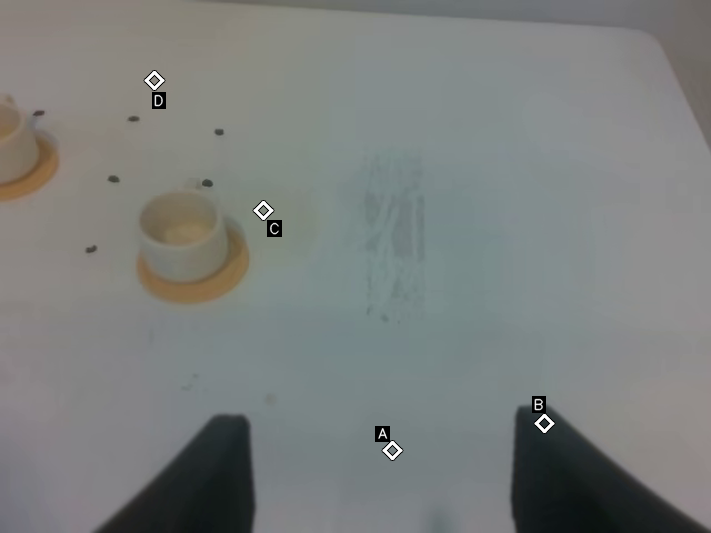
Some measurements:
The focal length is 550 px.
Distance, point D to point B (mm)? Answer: ~495mm
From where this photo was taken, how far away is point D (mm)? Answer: ~508mm
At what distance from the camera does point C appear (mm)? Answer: ~419mm
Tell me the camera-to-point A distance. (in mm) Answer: ~312mm
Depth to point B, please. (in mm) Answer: ~102mm
